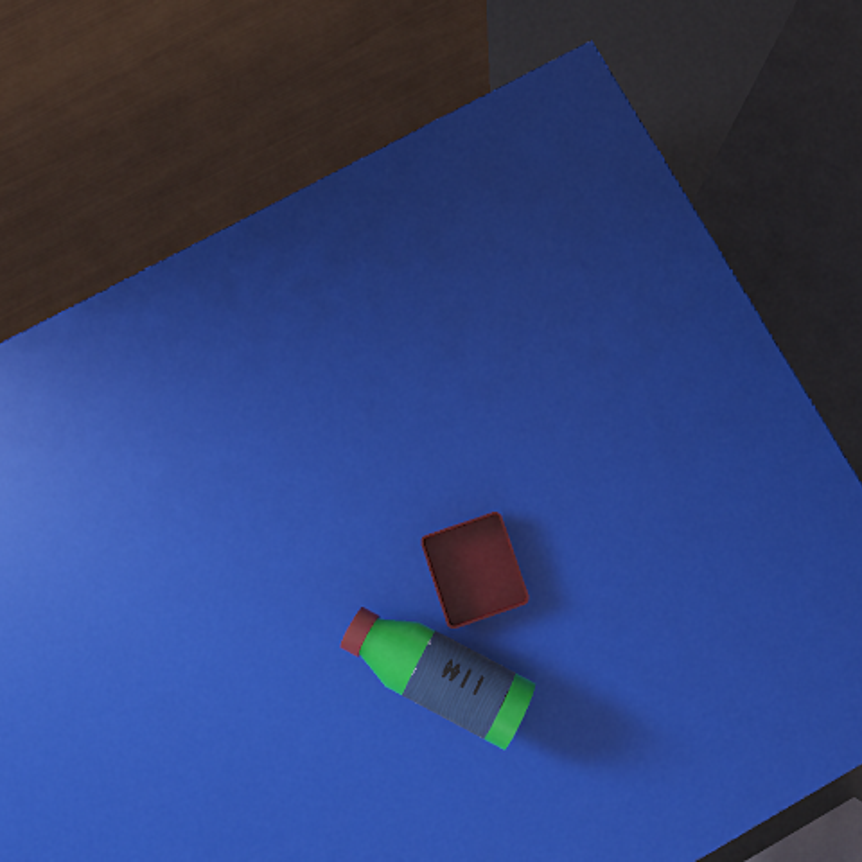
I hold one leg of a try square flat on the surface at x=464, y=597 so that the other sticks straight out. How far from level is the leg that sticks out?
90 degrees

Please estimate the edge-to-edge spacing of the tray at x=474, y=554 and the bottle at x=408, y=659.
0.6 centimeters

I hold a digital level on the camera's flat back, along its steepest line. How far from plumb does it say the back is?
80 degrees

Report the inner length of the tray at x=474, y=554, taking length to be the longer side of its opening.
6.2 centimeters

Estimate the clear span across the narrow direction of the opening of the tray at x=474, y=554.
5.5 centimeters

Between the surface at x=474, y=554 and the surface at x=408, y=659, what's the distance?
8.9 centimeters

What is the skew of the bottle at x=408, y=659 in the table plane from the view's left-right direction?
28 degrees

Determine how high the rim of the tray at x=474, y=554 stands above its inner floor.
1.3 centimeters

